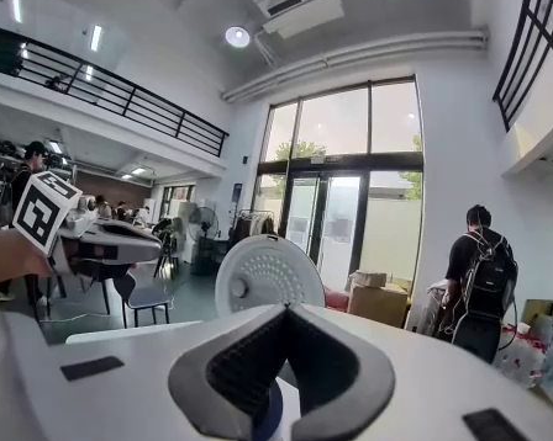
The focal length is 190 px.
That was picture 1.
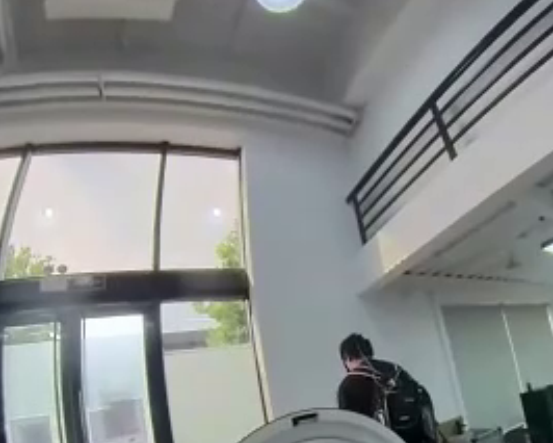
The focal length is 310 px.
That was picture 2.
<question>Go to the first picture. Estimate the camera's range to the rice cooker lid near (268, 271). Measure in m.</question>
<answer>0.38</answer>
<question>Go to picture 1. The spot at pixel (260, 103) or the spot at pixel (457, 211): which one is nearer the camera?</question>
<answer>spot at pixel (457, 211)</answer>
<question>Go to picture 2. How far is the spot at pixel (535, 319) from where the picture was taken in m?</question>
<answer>4.05</answer>
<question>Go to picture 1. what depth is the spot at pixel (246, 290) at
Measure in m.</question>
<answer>0.40</answer>
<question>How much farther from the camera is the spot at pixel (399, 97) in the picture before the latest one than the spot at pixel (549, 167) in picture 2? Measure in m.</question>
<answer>1.11</answer>
